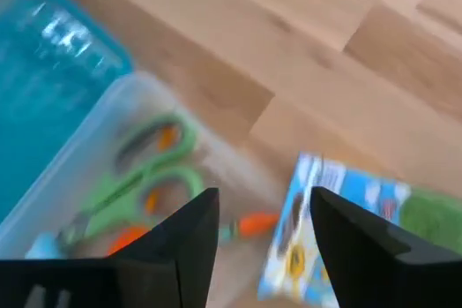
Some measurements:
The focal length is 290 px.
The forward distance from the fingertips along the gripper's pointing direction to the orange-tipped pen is 2 in.
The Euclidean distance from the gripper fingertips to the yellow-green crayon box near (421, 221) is 4 in.
